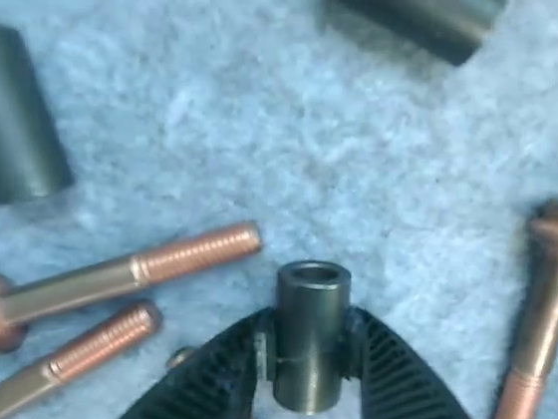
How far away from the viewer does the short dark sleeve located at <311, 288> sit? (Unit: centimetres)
10.0 centimetres
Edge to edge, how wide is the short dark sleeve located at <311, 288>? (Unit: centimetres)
1.6 centimetres
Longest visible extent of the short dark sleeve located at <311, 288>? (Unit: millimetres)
37 millimetres
